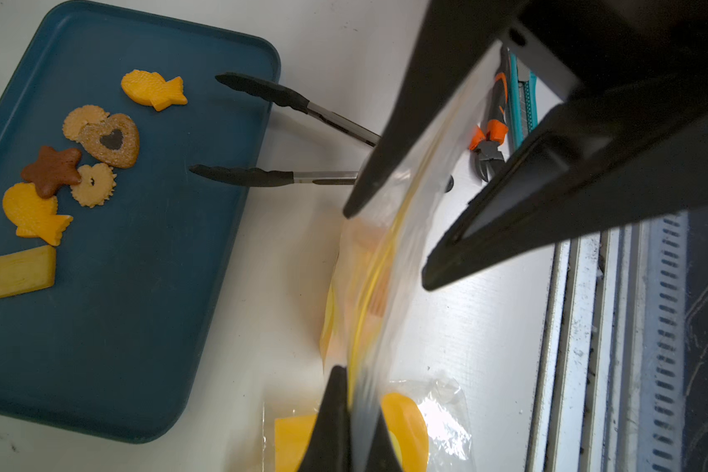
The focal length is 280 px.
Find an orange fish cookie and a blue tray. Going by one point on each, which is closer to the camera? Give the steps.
Orange fish cookie: pixel (146, 86), depth ≈ 28.1 cm
Blue tray: pixel (79, 355), depth ≈ 24.3 cm
Compare the depths: 24.3 < 28.1
Answer: blue tray
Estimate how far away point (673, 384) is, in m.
0.257
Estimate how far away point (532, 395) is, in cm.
25.4
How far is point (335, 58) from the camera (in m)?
0.317
